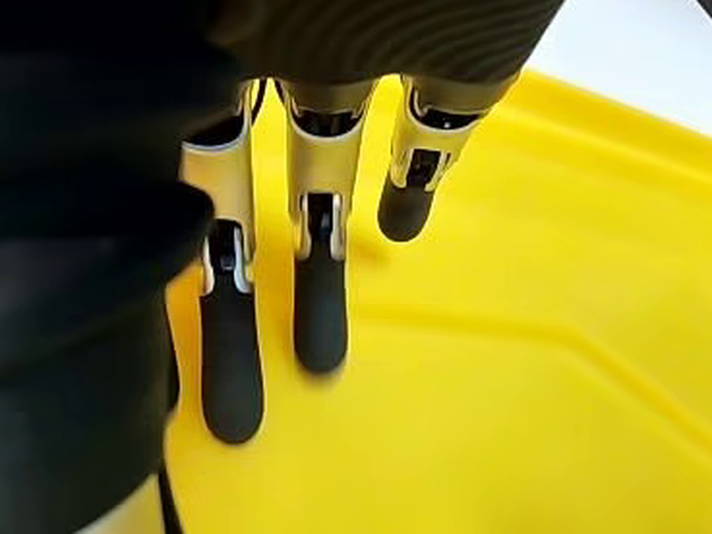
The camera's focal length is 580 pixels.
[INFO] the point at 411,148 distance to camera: 139 mm.
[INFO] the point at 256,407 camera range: 150 mm.
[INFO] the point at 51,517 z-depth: 54 mm.
